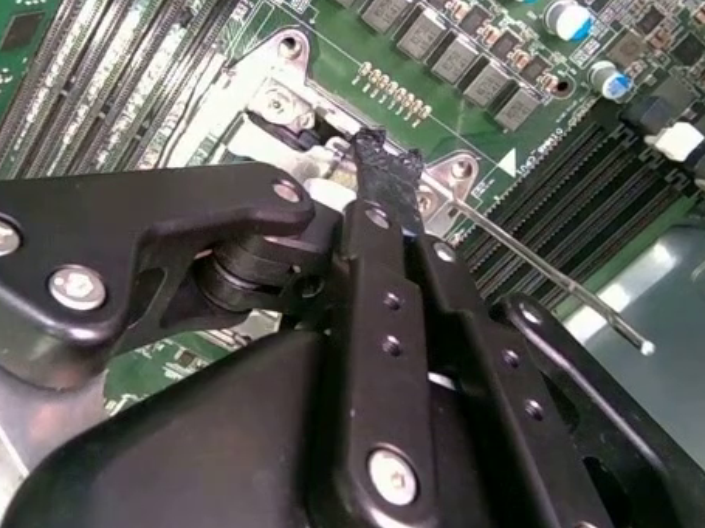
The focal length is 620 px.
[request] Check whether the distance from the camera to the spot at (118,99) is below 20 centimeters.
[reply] yes
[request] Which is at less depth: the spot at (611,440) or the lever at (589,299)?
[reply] spot at (611,440)
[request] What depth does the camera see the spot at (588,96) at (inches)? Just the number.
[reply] 6.2
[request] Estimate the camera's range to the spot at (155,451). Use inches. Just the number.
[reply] 2.4
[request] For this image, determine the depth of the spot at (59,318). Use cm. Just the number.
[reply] 6.4
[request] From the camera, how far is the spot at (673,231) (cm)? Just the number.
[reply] 18.4
